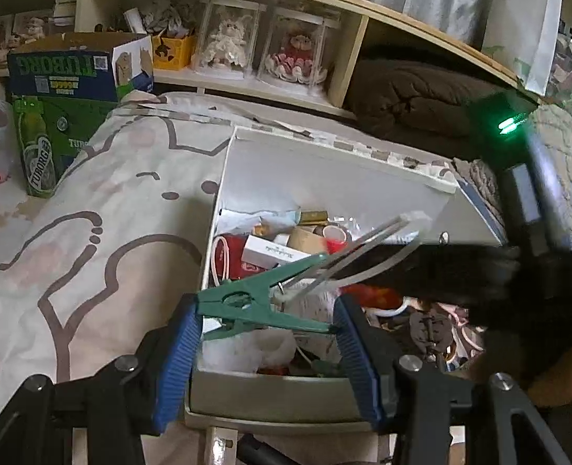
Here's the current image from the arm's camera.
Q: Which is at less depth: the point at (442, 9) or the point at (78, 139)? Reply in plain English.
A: Pretty sure it's the point at (78, 139).
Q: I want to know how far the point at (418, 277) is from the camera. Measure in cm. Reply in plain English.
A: Close to 11.4 centimetres.
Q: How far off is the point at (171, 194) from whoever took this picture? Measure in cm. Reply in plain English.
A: Roughly 38.2 centimetres from the viewpoint.
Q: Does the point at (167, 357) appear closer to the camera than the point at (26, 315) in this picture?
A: Yes
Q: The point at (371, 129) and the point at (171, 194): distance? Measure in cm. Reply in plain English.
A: Roughly 51.4 centimetres.
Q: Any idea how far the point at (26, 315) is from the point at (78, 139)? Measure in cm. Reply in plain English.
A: ~45.9 centimetres
